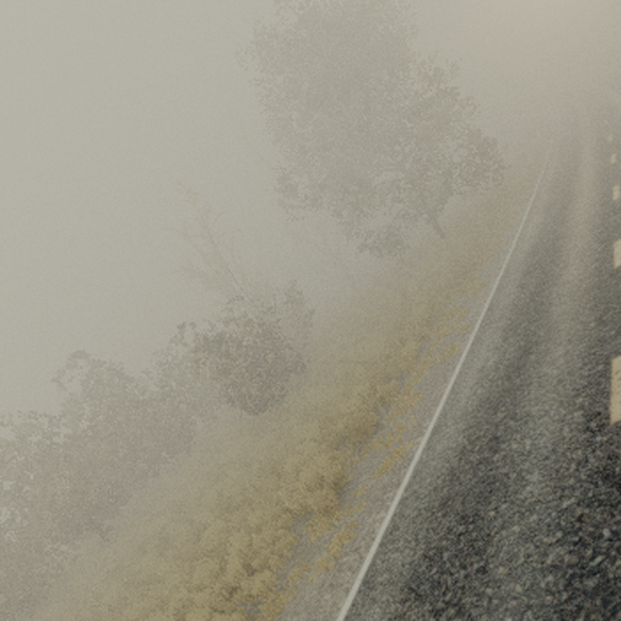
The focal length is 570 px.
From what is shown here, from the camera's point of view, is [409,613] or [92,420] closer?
[409,613]

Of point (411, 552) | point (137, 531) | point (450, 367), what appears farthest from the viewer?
point (137, 531)

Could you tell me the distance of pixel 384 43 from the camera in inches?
1160

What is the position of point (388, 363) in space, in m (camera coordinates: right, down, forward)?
(2.15, 1.49, 15.12)

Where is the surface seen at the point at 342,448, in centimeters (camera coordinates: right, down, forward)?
(77, 326, 1292)

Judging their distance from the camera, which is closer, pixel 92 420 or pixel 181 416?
pixel 92 420

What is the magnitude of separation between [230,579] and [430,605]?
5.41 meters

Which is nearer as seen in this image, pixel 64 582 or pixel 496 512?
pixel 496 512

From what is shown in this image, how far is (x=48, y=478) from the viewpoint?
935 inches

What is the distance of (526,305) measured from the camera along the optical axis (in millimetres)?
11735

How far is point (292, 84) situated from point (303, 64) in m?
1.63

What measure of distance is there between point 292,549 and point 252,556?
1217 millimetres

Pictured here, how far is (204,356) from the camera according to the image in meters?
23.1

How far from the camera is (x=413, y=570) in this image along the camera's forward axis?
6227 mm

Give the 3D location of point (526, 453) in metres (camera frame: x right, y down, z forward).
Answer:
(2.67, 1.78, 6.57)

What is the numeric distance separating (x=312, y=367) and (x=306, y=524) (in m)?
13.6

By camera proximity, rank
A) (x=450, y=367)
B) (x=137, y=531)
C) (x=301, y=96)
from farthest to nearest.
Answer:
(x=301, y=96) → (x=137, y=531) → (x=450, y=367)

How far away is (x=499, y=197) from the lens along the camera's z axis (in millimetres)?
30902

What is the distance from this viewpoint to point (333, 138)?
27971 millimetres

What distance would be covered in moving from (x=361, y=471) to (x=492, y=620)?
6251mm

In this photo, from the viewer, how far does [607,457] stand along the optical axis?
538 centimetres

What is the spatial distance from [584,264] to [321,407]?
27.1ft

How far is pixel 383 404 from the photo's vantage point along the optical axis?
1352 centimetres
